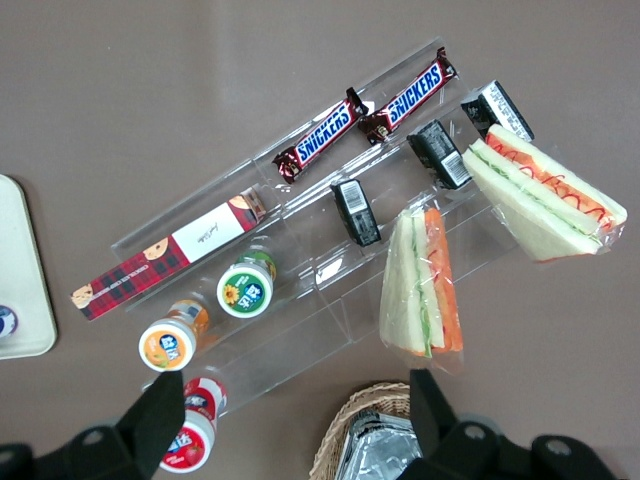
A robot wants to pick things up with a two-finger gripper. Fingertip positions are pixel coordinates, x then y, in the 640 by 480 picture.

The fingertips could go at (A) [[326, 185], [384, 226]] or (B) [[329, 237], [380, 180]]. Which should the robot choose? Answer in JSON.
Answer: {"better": "B", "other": "blocked"}

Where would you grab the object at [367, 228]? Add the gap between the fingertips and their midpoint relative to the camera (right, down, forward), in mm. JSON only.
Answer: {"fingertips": [[333, 219], [375, 201]], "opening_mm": 51, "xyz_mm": [34, -34, 435]}

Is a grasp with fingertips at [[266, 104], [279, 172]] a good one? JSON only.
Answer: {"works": false, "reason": "finger_hits_object"}

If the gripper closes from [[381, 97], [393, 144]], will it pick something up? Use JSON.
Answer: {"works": true}

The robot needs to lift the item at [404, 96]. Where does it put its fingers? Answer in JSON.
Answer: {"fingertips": [[346, 87], [375, 150]]}

